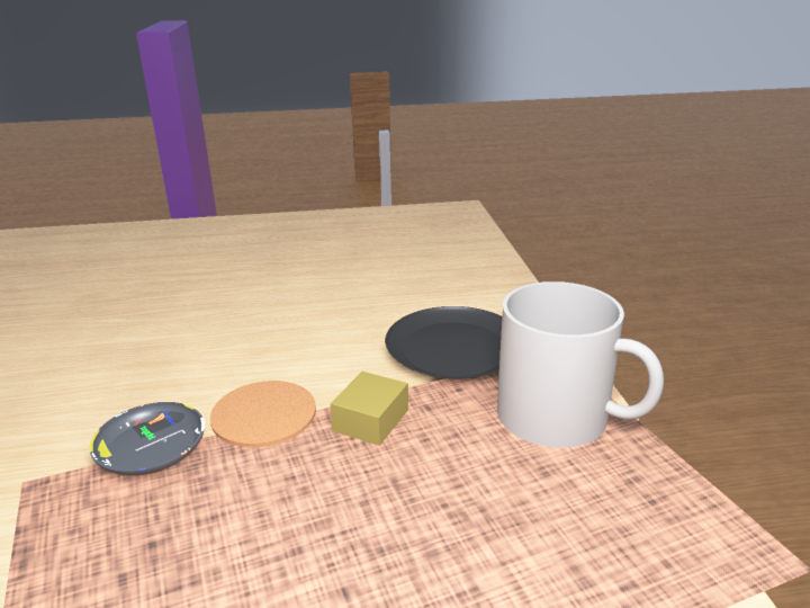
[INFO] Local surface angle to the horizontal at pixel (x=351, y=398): 0°
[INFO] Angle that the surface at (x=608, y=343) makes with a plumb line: 0°
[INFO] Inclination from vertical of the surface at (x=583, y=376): 0°
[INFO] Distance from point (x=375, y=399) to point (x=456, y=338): 15.4 cm
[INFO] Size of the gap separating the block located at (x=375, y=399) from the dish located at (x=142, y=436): 9.8 cm
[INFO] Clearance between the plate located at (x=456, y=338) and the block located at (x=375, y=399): 3.8 cm
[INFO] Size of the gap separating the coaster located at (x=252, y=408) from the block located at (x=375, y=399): 2.1 cm
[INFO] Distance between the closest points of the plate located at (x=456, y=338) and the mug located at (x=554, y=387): 1.3 cm
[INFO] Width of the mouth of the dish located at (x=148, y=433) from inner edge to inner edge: 8.0 cm
